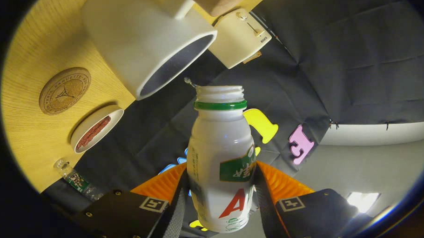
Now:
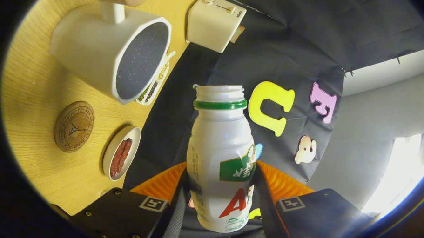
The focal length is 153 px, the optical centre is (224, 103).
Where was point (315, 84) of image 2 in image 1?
[299, 126]
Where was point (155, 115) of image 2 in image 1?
[140, 103]
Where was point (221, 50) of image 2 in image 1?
[229, 67]
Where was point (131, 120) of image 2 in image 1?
[118, 100]
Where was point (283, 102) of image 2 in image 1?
[264, 133]
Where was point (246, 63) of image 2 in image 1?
[246, 86]
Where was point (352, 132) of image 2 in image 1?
[315, 178]
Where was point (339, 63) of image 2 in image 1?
[329, 114]
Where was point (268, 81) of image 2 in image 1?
[258, 110]
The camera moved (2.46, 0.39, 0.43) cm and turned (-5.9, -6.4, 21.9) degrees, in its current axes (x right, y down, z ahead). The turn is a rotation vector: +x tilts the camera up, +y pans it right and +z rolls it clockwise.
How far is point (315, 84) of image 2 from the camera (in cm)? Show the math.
Same point in image 1: (299, 126)
Lens distortion: too large to triangulate
Estimated depth ≈ 99.7 cm
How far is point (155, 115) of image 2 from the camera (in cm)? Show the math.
Same point in image 1: (140, 103)
Lens distortion: too large to triangulate
Estimated depth ≈ 66.5 cm
